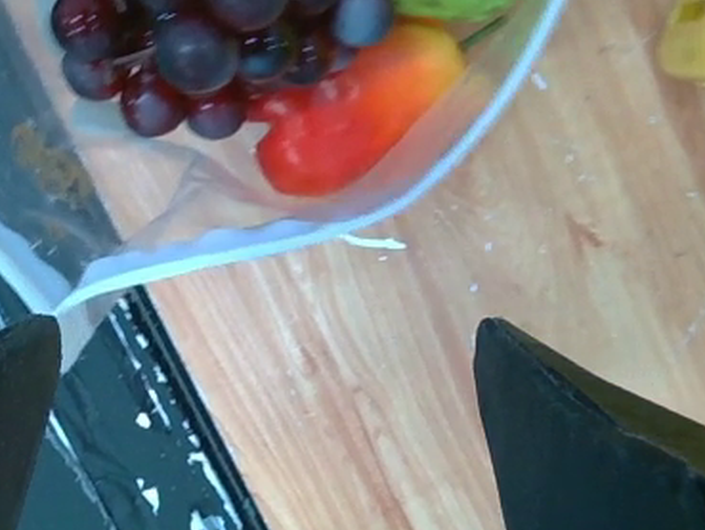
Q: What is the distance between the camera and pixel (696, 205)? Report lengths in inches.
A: 14.0
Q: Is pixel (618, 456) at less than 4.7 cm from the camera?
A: No.
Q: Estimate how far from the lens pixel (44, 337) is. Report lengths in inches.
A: 5.5
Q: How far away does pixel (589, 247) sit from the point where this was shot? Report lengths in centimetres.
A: 36.0
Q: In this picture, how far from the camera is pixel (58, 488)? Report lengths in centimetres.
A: 38.6
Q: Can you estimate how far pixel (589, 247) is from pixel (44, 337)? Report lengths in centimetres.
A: 28.0
